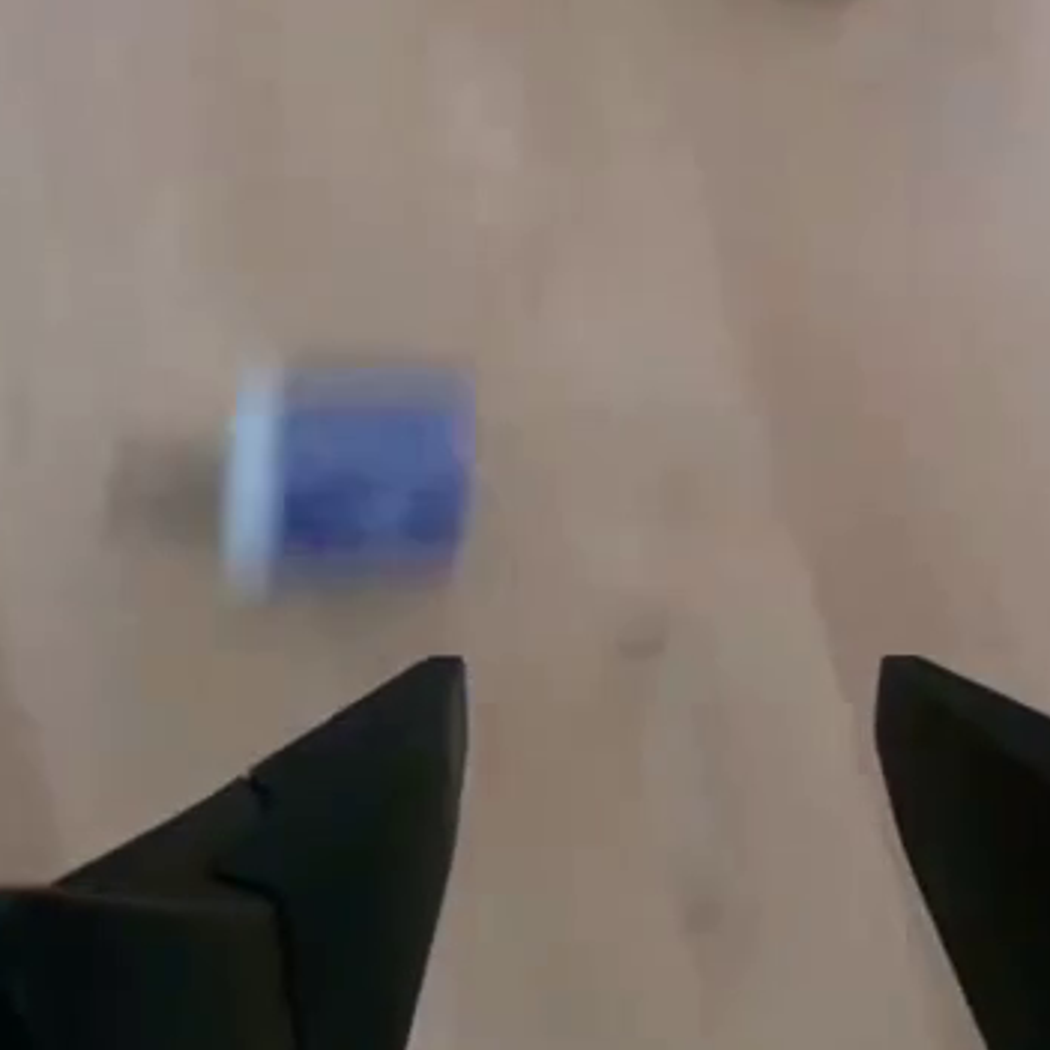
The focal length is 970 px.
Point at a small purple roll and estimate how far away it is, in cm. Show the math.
Pixel: (351, 471)
Edges: (225, 480), (468, 480)
Size in the image = 468 - 225 = 243 px
Actual size: about 3.4 cm
Depth = focal length * actual size / size in the image = 970 * 3.4 / 243 = 13.6 cm
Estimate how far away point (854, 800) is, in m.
0.196
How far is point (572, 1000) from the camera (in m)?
0.173
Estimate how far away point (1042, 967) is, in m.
0.075
